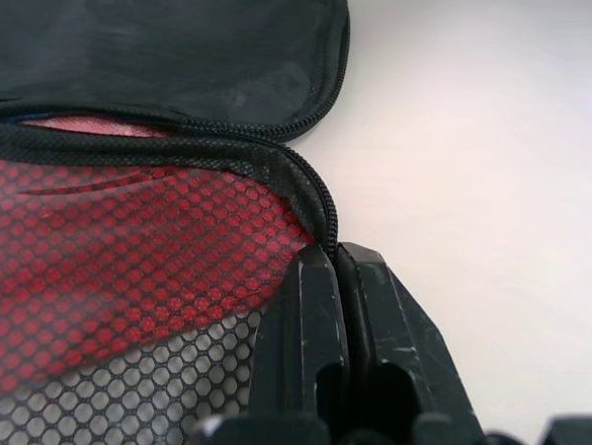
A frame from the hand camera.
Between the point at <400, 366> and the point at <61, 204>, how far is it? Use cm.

8.6 centimeters

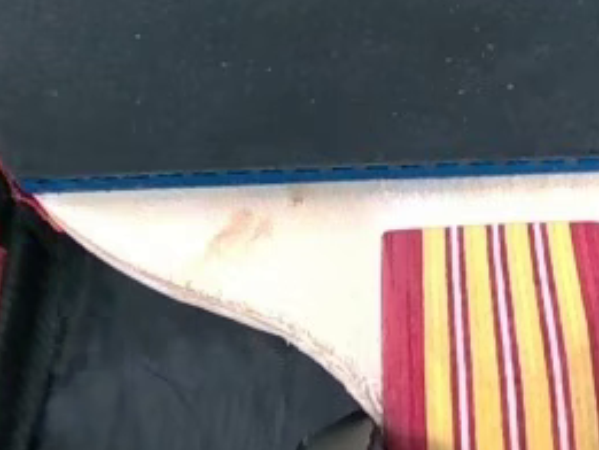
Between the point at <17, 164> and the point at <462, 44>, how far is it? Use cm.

5.7 centimeters

